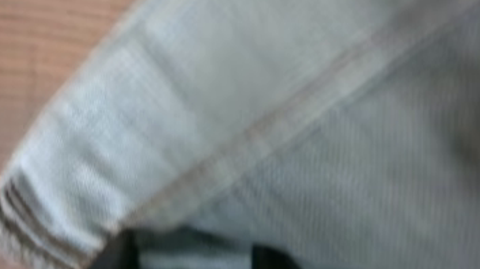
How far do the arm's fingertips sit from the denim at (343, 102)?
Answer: 1.7 in
